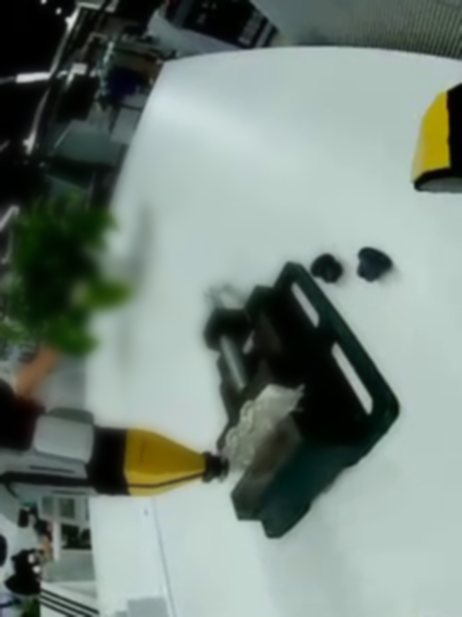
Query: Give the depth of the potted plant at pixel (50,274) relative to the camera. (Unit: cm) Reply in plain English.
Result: It's roughly 73.6 cm from the lens.
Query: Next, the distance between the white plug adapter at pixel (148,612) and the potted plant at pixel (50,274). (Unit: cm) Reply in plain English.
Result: Roughly 61.3 cm.
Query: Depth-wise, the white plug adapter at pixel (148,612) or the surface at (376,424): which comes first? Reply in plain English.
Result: The surface at (376,424) is closest.
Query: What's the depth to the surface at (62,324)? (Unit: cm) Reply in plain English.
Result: Maybe 76.5 cm.
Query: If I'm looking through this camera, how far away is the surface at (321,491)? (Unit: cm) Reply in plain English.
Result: About 21.5 cm.
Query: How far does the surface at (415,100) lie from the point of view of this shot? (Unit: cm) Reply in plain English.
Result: 21.6 cm, roughly.
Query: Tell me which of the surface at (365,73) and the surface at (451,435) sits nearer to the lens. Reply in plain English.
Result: The surface at (451,435) is the nearer one.
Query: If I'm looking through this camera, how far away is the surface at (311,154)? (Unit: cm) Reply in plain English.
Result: Depth: 31.4 cm.
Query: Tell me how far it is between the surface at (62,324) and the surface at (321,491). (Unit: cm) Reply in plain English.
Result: roughly 67.9 cm
